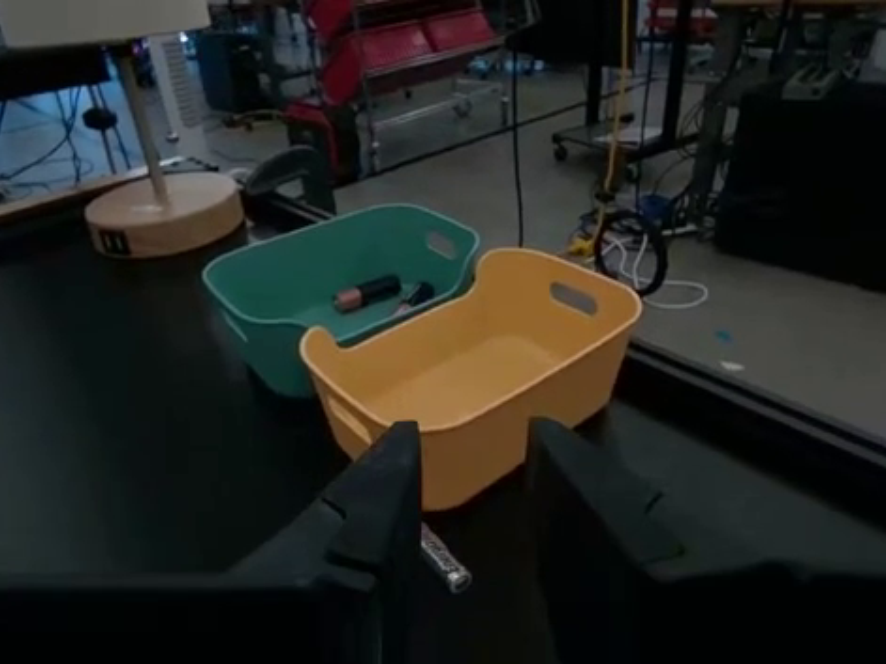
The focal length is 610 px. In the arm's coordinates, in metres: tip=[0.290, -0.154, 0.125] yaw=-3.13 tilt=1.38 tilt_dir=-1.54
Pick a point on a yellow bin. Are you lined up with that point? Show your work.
Yellow bin: at (474, 377)
Going straight down, the gripper lands: below the picture
Gap right in the picture ≈ 0.016 m
Gap up in the picture ≈ 0.203 m
Picture right, in the arm's axes = (cos(yaw), sin(yaw)) = (cos(-3.13), sin(-3.13)) = (-1.000, -0.012)
Picture up, in the arm's axes = (-sin(yaw), cos(yaw)) = (0.012, -1.000)
Move = gap right × picture right + gap up × picture up = 0.016 × (-1.000, -0.012) + 0.203 × (0.012, -1.000) = (-0.014, -0.203) m
New position = tip + move = (0.290, -0.154) + (-0.014, -0.203) = (0.276, -0.357) m
Length of the move = √((-0.014)² + (-0.203)²) = 0.203 m
Lined up (within 0.02 m)? 0.203 ≥ 0.02, so no
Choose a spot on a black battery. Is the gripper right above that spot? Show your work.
Black battery: at (373, 290)
Going straight down, the gripper lands: below the picture
Gap right in the picture ≈ -0.045 m
Gap up in the picture ≈ 0.303 m
Picture right, in the arm's axes = (cos(yaw), sin(yaw)) = (cos(-3.13), sin(-3.13)) = (-1.000, -0.012)
Picture up, in the arm's axes = (-sin(yaw), cos(yaw)) = (0.012, -1.000)
Move = gap right × picture right + gap up × picture up = -0.045 × (-1.000, -0.012) + 0.303 × (0.012, -1.000) = (0.049, -0.302) m
New position = tip + move = (0.290, -0.154) + (0.049, -0.302) = (0.339, -0.456) m
Length of the move = √(0.049² + (-0.302)²) = 0.306 m
Lined up (within 0.02 m)? 0.306 ≥ 0.02, so no
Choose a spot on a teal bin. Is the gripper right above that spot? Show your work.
Teal bin: at (315, 283)
Going straight down, the gripper lands: below the picture
Gap right in the picture ≈ -0.085 m
Gap up in the picture ≈ 0.296 m
Picture right, in the arm's axes = (cos(yaw), sin(yaw)) = (cos(-3.13), sin(-3.13)) = (-1.000, -0.012)
Picture up, in the arm's axes = (-sin(yaw), cos(yaw)) = (0.012, -1.000)
Move = gap right × picture right + gap up × picture up = -0.085 × (-1.000, -0.012) + 0.296 × (0.012, -1.000) = (0.089, -0.295) m
New position = tip + move = (0.290, -0.154) + (0.089, -0.295) = (0.379, -0.449) m
Length of the move = √(0.089² + (-0.295)²) = 0.308 m
Lined up (within 0.02 m)? 0.308 ≥ 0.02, so no
